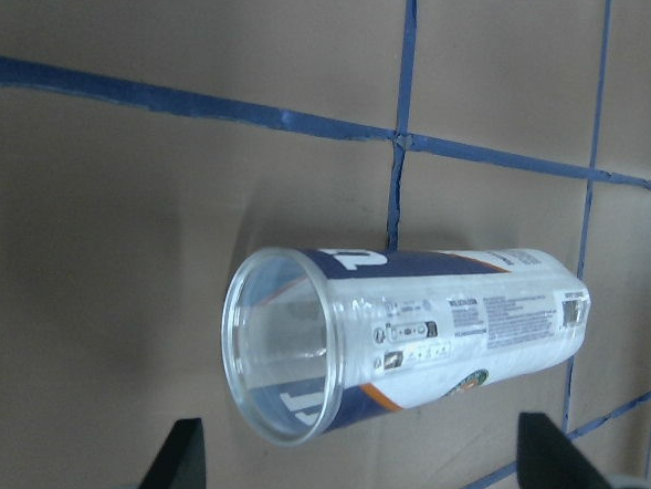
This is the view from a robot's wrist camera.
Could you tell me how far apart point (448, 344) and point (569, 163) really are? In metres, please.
It's about 0.271 metres.
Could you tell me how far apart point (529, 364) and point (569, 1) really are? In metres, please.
It's about 0.286 metres.
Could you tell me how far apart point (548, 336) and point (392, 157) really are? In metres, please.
It's about 0.127 metres.
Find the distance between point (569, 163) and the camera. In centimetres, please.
The depth is 41.6 centimetres.
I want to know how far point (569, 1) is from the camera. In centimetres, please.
Point (569, 1) sits about 38.9 centimetres away.
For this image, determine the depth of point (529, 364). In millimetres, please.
The camera is 271 millimetres from point (529, 364).
